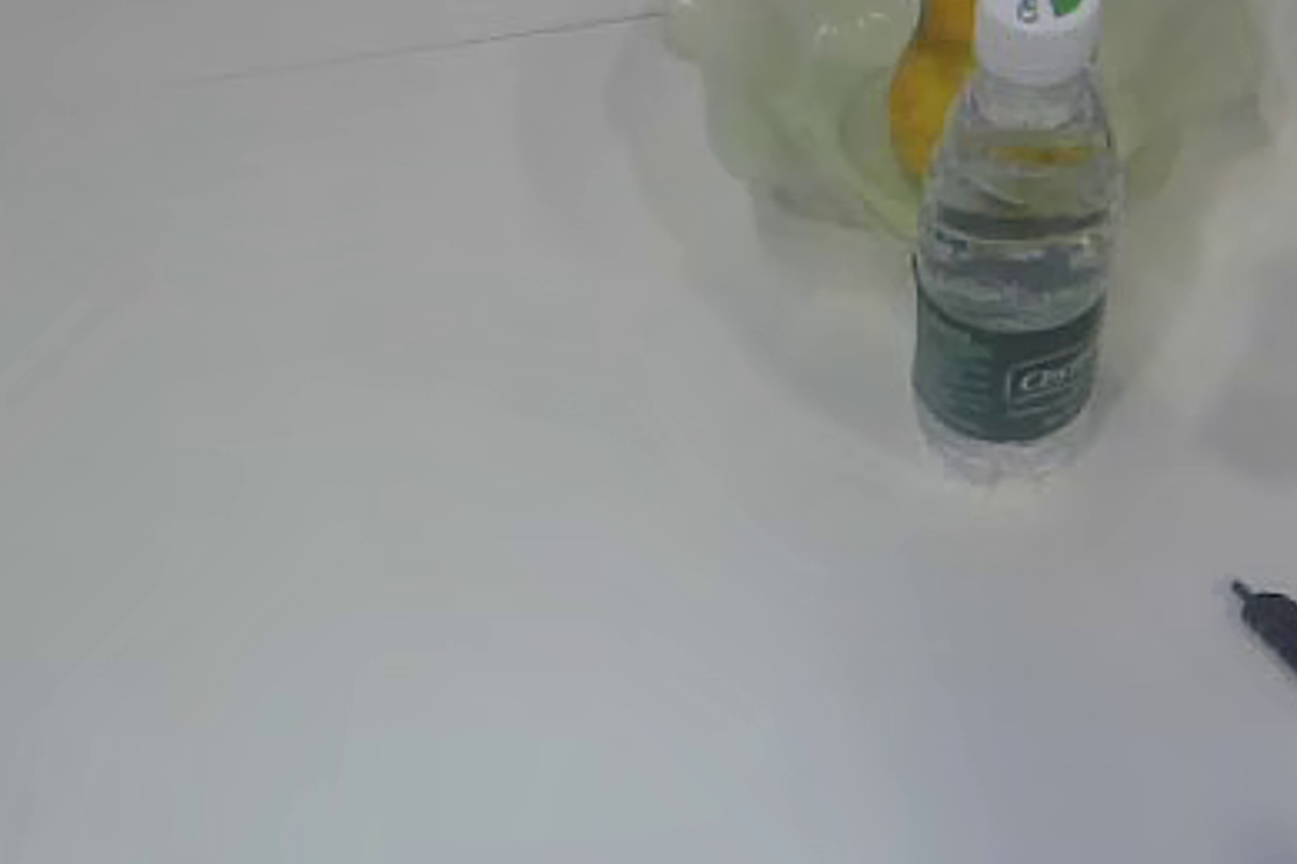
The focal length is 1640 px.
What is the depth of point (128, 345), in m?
0.613
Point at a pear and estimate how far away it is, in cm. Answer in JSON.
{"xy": [931, 71], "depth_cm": 58.7}
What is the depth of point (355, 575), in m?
0.553
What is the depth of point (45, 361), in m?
0.610
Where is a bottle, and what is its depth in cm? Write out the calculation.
Location: (1015, 255)
Endpoints: (925, 205), (1110, 230)
Span in pixels = √((1110 - 925)² + (230 - 205)²) = 187 px
Physical span ≈ 5.3 cm
Depth = focal length · physical span / span in pixels = 1640 · 5.3 / 187 = 46.5 cm
